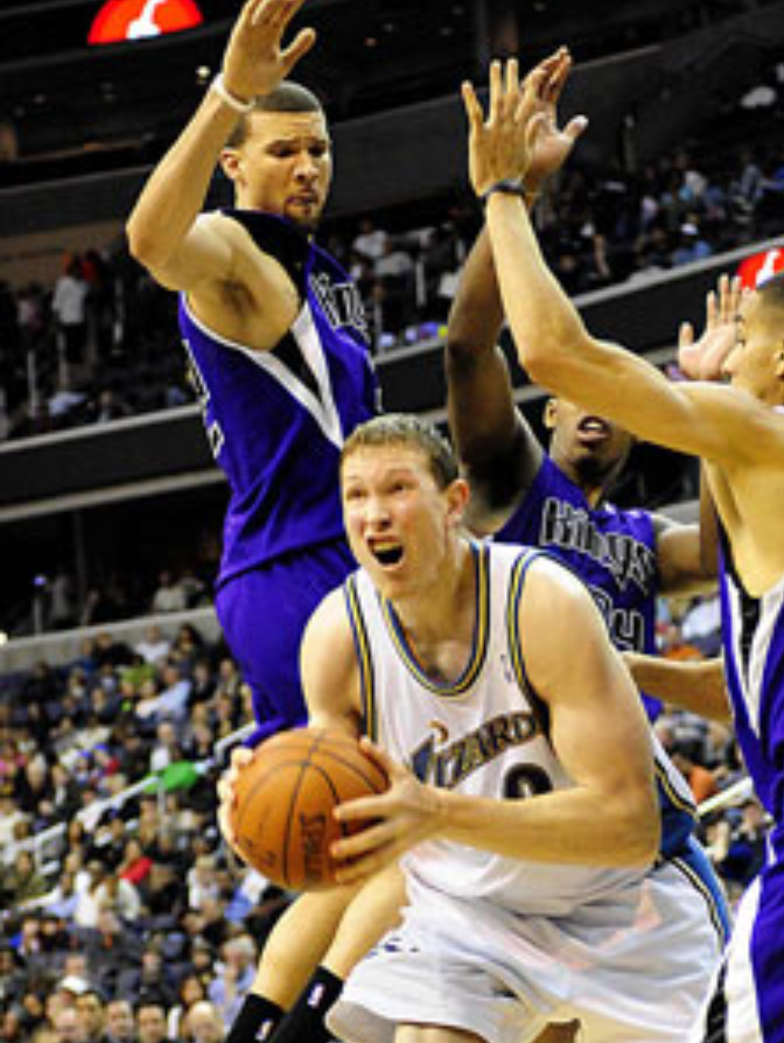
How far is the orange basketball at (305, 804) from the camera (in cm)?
373.7
